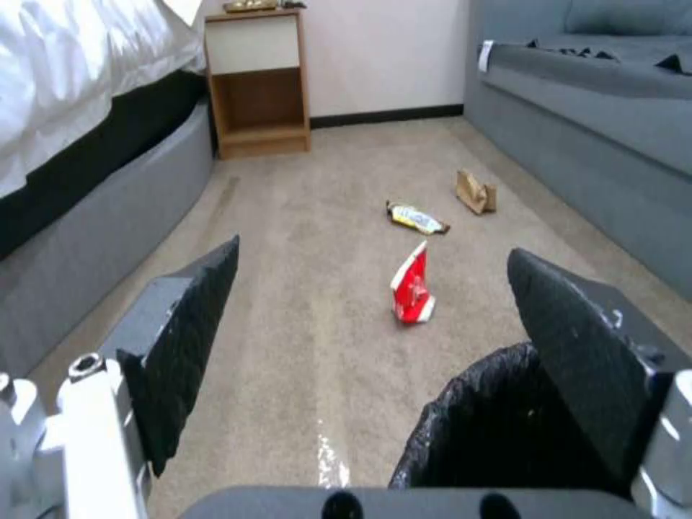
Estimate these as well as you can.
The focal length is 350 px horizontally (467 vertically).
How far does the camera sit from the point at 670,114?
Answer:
0.707 m
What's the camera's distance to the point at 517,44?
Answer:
1.258 m
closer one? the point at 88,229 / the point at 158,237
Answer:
the point at 88,229
